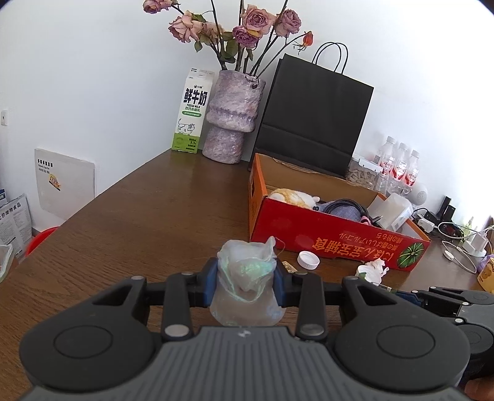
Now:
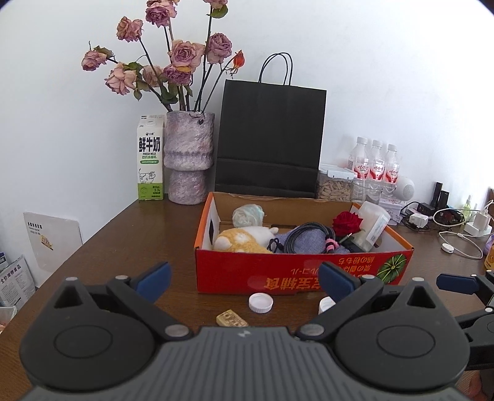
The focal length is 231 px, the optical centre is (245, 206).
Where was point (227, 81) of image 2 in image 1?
[285, 55]
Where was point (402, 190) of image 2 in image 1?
[416, 194]
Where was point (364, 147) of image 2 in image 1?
[392, 147]
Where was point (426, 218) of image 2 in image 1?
[432, 225]
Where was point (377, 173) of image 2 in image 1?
[398, 173]
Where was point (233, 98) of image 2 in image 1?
[289, 72]
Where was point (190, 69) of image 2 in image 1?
[259, 35]
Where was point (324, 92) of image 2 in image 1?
[372, 88]
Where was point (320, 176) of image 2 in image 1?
[352, 163]
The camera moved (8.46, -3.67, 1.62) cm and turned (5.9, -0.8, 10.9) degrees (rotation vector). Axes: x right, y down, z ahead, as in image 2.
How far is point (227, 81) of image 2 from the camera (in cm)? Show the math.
In image 1: (285, 55)
Lens distortion: too large to triangulate
Depth ≈ 50.1 cm
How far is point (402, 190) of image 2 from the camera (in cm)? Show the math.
In image 1: (416, 194)
Lens distortion: too large to triangulate
Depth ≈ 61.7 cm
